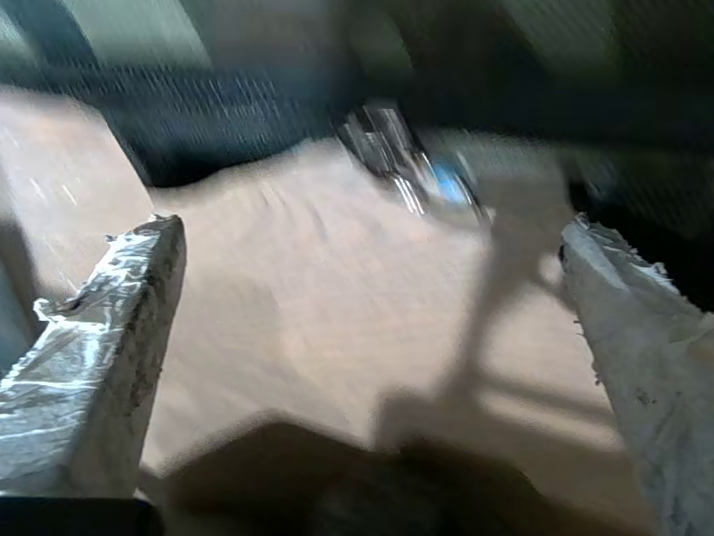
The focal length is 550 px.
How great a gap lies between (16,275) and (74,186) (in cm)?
13.9

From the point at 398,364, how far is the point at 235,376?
0.443 feet

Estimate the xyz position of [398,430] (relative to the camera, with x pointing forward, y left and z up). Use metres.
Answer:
(0.353, -0.026, -0.103)

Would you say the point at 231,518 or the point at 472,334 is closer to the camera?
the point at 472,334

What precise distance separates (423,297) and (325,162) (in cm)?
9.0

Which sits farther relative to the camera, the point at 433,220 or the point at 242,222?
the point at 242,222

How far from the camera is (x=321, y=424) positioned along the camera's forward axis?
1.253ft

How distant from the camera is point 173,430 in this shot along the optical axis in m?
0.470

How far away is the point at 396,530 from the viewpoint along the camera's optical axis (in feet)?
0.912

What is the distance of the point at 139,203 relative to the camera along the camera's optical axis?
1.218 ft

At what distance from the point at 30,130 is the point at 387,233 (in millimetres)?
281

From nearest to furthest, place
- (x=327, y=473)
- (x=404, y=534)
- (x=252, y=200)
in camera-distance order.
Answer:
(x=404, y=534), (x=252, y=200), (x=327, y=473)

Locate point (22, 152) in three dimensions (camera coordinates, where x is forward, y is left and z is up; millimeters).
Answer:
(402, 251, 87)

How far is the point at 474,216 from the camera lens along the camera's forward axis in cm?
27.4

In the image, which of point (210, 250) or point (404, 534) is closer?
point (404, 534)

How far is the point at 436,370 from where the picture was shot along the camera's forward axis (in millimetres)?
321

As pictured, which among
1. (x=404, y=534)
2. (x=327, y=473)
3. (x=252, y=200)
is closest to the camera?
(x=404, y=534)

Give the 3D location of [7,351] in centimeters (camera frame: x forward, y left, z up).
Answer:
(49.3, 32.3, -7.7)

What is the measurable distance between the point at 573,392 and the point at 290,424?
7.78 inches

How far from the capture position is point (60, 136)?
1.242 ft

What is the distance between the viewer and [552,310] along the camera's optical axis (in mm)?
278

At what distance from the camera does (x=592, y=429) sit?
294mm

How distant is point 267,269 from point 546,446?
19.1cm
